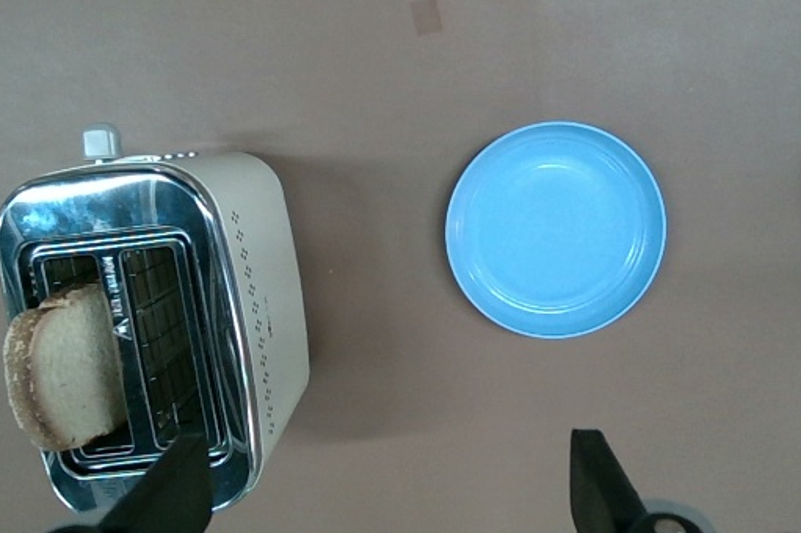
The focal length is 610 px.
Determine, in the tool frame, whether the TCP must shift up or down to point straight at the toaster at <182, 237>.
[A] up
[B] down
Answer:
A
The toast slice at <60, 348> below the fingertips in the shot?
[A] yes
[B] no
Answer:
B
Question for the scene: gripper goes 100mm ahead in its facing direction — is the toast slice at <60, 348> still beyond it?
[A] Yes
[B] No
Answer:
A
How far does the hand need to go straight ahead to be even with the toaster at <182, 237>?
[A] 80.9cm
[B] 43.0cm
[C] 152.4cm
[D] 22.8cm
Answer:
D
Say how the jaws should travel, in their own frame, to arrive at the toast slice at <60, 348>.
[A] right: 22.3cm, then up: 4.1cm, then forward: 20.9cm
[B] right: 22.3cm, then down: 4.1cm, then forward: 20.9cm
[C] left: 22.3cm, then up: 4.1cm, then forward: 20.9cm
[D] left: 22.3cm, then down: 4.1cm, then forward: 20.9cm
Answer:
D
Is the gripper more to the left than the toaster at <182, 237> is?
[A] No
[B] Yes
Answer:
A
